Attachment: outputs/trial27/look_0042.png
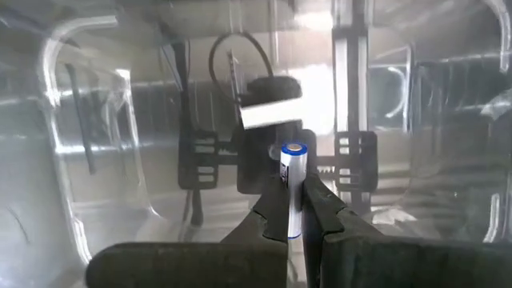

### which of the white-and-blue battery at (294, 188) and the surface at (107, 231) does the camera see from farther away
the surface at (107, 231)

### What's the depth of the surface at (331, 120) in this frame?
around 135 mm

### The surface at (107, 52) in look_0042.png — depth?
around 130 mm

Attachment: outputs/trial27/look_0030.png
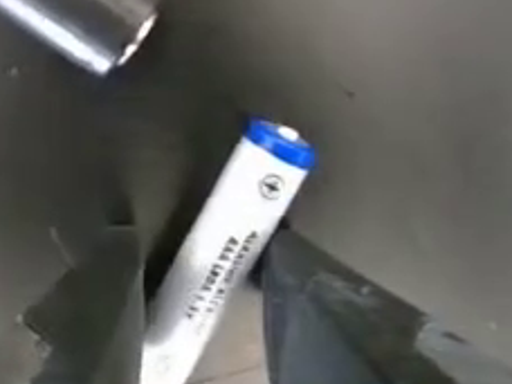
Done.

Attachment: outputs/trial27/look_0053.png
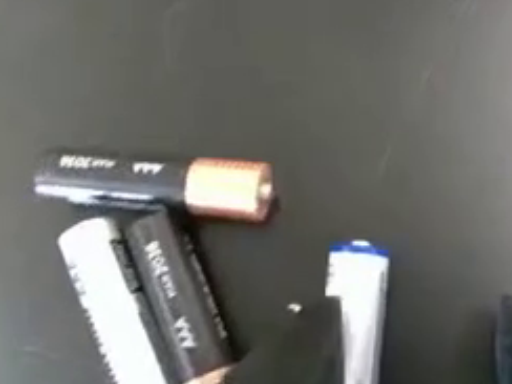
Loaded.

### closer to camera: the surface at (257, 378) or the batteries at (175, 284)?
the surface at (257, 378)

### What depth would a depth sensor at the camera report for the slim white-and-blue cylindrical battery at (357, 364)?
around 108 mm

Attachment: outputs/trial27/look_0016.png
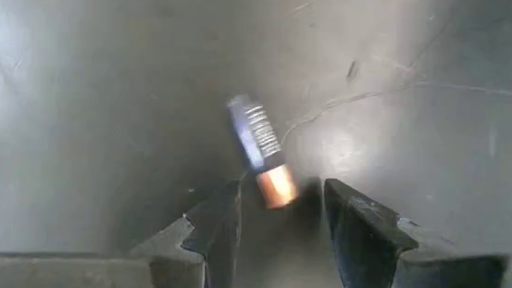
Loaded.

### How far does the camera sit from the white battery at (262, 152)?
around 111 mm

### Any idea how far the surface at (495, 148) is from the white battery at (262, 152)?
around 92 mm

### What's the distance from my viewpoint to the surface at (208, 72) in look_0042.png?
around 130 mm

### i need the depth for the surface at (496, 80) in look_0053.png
around 117 mm

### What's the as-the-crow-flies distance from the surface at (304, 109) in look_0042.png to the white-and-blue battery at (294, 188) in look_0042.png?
around 52 mm

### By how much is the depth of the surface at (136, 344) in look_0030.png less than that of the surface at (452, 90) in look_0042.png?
35 mm

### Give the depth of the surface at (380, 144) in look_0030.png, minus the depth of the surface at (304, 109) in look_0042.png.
-28 mm

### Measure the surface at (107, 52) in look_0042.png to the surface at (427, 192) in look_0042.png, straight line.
around 182 mm

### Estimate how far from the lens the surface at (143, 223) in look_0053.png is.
around 117 mm

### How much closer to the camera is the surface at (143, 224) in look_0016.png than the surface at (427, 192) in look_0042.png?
33 mm

